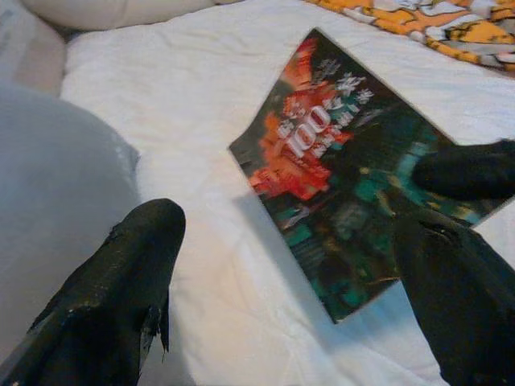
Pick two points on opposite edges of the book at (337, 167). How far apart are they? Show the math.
Real size ≈ 14.1 cm
Edge pixels: (271, 216), (416, 111)
Size in pixels = √((416 − 271)² + (216 − 111)²) = 179 px
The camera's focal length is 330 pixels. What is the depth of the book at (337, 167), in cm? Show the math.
Distance from the camera = focal length × real size ÷ size in pixels = 330 × 14.1 ÷ 179 = 26.0 cm
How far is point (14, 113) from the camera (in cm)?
26.8
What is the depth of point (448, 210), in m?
0.203
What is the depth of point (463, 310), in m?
0.069
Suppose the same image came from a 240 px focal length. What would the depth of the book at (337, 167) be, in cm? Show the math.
Distance from the camera = focal length × real size ÷ size in pixels = 240 × 14.1 ÷ 179 = 18.9 cm
